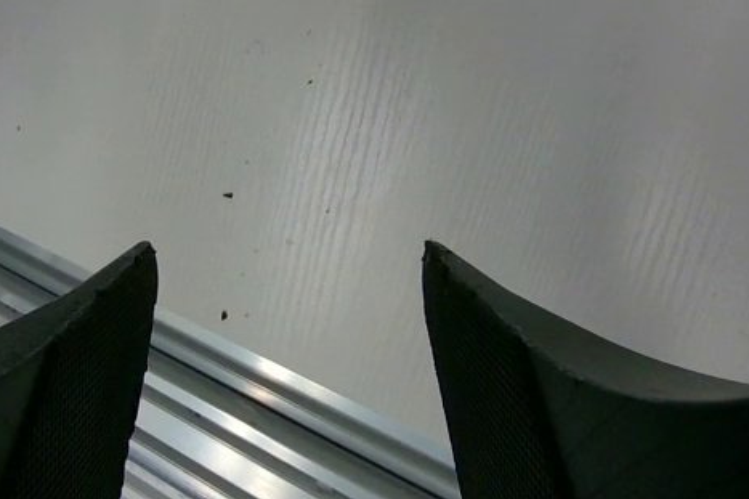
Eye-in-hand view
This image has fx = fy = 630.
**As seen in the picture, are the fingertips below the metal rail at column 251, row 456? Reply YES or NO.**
NO

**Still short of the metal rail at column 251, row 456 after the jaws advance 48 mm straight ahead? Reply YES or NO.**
NO

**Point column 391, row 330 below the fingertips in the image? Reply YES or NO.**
YES

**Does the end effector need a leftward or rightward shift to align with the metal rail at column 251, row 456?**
left

